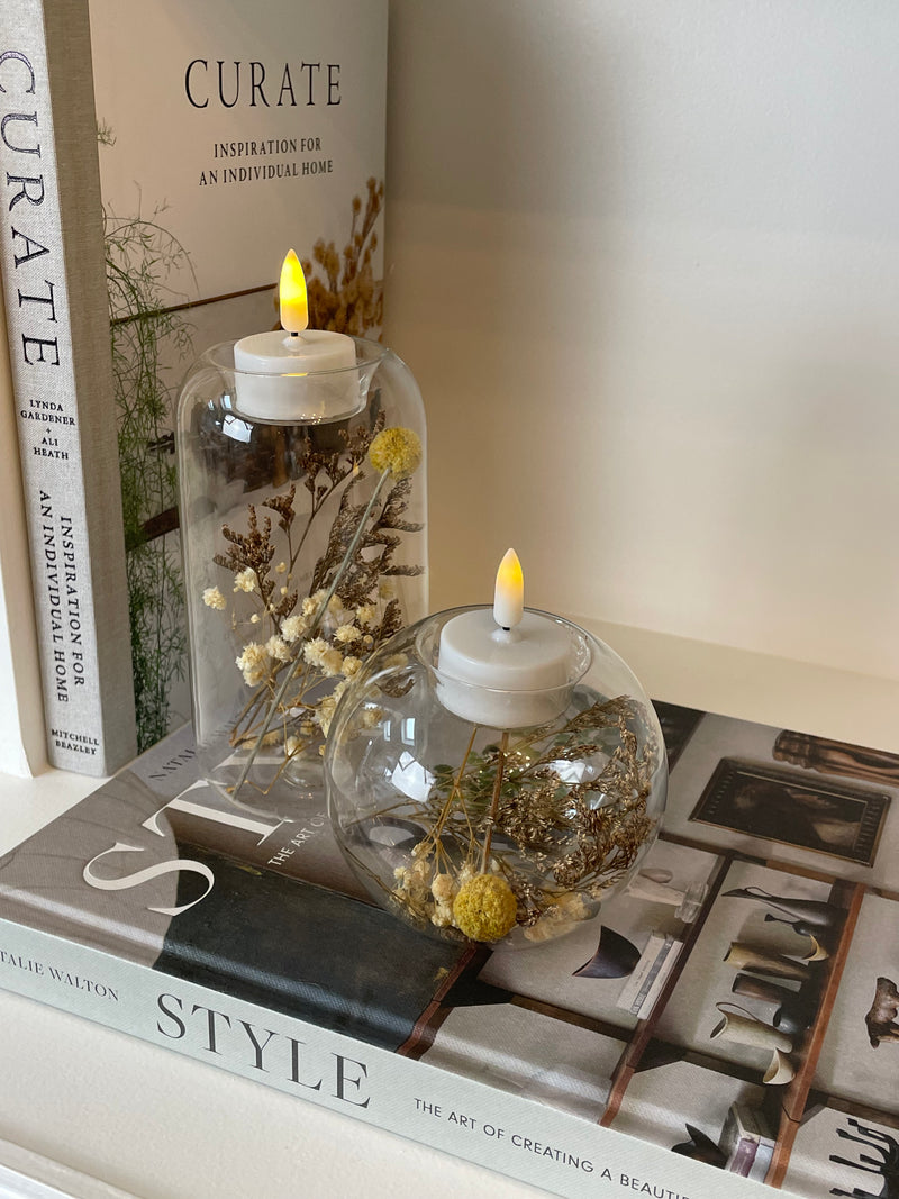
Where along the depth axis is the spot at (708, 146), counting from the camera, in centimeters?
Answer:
68.4 centimeters
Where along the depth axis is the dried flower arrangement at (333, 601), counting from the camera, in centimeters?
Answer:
57.5 centimeters
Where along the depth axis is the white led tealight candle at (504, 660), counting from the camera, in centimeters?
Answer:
49.1 centimeters
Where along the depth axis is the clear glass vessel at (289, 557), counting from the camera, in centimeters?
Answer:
59.9 centimeters
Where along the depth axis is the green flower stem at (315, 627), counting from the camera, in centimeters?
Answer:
57.5 centimeters
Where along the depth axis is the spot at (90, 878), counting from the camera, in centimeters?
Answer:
54.9 centimeters
